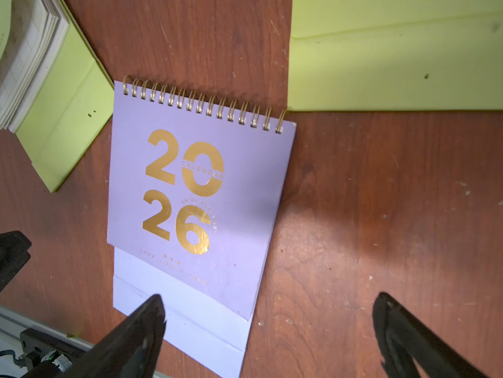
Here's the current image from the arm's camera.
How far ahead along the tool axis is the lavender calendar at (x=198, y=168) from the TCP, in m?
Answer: roughly 0.082m
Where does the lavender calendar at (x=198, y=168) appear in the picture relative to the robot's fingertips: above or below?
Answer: above
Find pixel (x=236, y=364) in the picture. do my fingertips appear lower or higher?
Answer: higher
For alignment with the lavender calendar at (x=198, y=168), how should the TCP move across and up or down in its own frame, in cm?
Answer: left: 5.6cm, then up: 2.9cm
